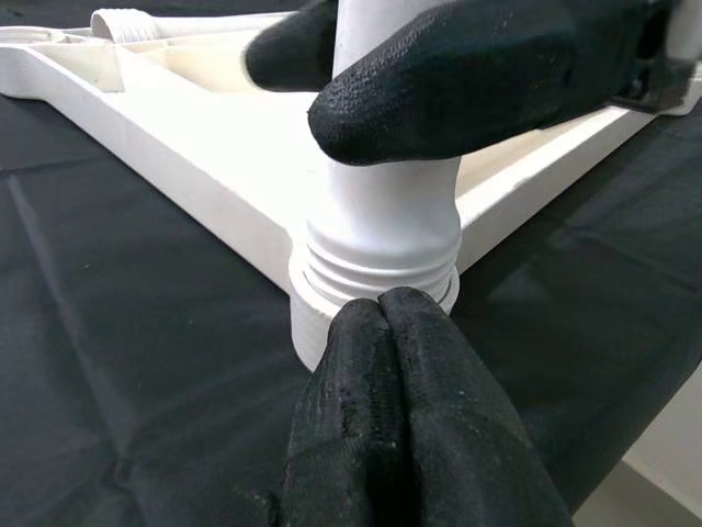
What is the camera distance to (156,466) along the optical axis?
123 millimetres

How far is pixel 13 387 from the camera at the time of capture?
139 millimetres

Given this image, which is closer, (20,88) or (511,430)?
(511,430)

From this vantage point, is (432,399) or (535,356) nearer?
(432,399)

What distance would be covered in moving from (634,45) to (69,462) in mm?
172

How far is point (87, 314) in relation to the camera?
16.4 centimetres

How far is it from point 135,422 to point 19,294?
81 millimetres

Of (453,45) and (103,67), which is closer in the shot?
(453,45)

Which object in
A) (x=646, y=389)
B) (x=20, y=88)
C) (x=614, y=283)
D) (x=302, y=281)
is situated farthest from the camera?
(x=20, y=88)

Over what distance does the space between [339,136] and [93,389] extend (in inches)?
4.76

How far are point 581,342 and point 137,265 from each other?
0.187 m

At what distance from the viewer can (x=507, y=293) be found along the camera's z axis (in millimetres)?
194

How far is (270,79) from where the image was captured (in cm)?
14.0

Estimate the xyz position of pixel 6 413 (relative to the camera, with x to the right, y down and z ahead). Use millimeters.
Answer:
(-104, 45, 131)

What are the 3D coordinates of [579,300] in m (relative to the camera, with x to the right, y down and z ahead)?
(0.099, 0.017, 0.198)

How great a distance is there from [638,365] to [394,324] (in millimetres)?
140

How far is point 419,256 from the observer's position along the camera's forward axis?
112mm

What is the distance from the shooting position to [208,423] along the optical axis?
13.4 cm

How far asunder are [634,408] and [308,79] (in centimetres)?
16.0

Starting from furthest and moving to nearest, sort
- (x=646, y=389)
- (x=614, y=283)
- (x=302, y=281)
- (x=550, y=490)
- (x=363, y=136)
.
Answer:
(x=614, y=283)
(x=646, y=389)
(x=302, y=281)
(x=363, y=136)
(x=550, y=490)

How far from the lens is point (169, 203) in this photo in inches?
8.74

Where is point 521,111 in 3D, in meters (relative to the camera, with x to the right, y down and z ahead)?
(0.030, -0.027, 0.080)

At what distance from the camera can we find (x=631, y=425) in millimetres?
156
